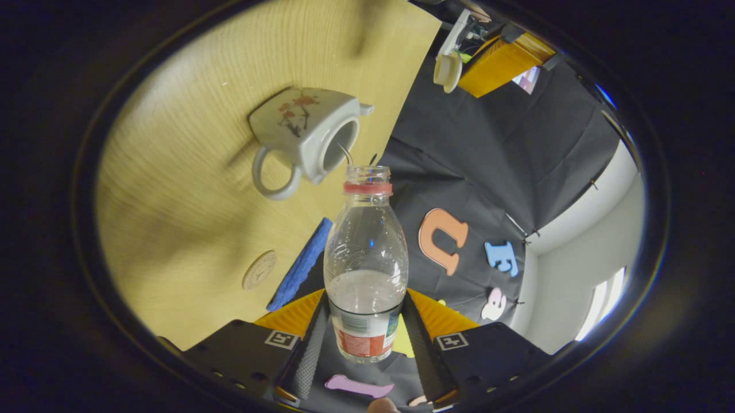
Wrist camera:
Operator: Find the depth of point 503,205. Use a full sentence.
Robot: Seen from the camera, point 503,205 lies at a depth of 48.5 in.
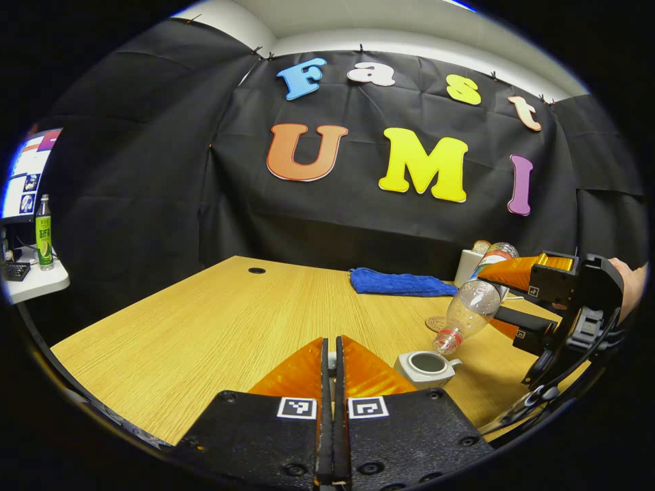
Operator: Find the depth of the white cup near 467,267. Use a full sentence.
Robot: Seen from the camera, the white cup near 467,267 lies at a depth of 25.3 in.
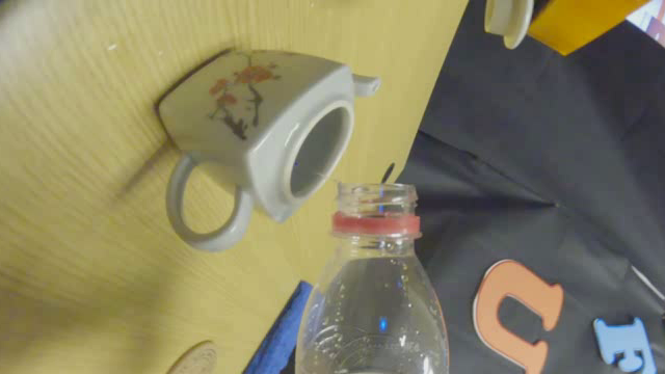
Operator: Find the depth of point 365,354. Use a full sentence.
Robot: Seen from the camera, point 365,354 lies at a depth of 3.8 in.
